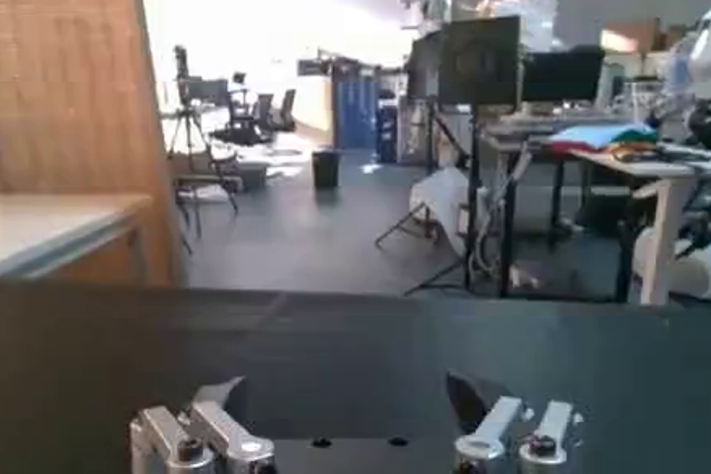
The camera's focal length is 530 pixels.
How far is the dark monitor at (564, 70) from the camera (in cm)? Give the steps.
True size ~ 36.2 cm
Edge pixels: (564, 52), (564, 101)
Apparent size = 101 - 52 = 49 px
Distance = focal length * true size / apparent size = 530 * 36.2 / 49 = 391.6 cm
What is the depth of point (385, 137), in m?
7.004
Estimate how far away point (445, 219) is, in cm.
332.2
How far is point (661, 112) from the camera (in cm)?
281.6
